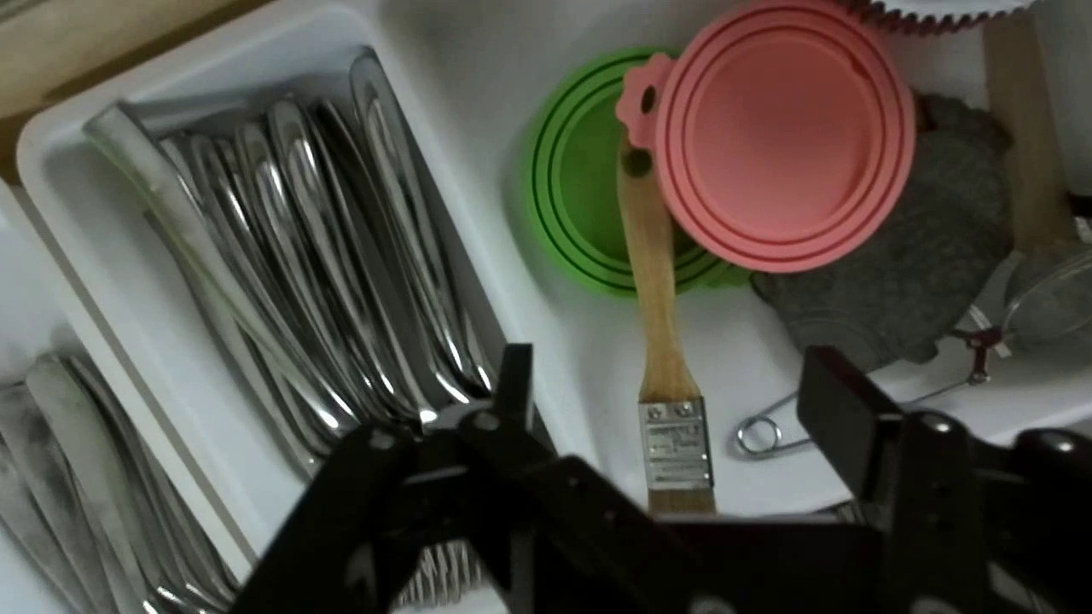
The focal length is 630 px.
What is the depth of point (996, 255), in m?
0.231
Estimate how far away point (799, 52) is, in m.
0.205
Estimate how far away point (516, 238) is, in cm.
23.9
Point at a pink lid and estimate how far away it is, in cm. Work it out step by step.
Location: (771, 120)
Edges: (666, 201), (895, 73)
Apparent size = sqrt((895 - 666)^2 + (201 - 73)^2) = 262 px
Actual size ≈ 8.9 cm
Distance = focal length * actual size / apparent size = 630 * 8.9 / 262 = 21.4 cm
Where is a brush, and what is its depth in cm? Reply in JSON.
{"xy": [669, 402], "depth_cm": 20.9}
